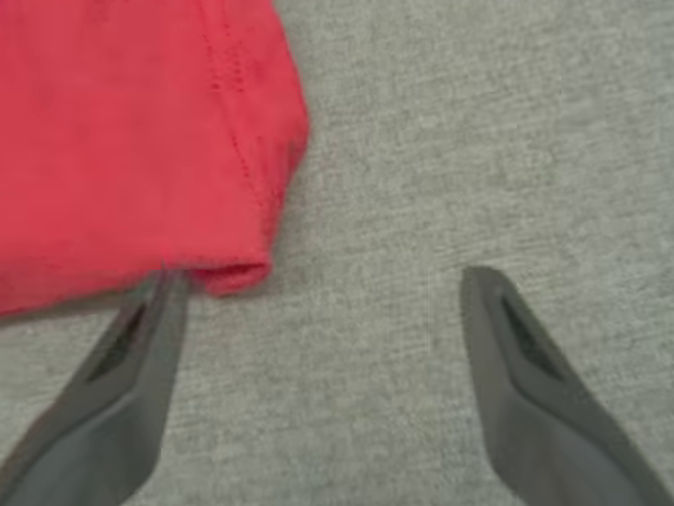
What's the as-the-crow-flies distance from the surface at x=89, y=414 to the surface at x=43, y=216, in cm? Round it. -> around 7 centimeters
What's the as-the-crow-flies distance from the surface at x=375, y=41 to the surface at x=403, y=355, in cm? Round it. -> around 8 centimeters
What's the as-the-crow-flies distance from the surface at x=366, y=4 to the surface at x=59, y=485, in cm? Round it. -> around 13 centimeters
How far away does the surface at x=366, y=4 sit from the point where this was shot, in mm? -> around 167 millimeters
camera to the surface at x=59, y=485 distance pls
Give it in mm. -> around 71 millimeters
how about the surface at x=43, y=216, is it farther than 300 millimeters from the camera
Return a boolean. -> false
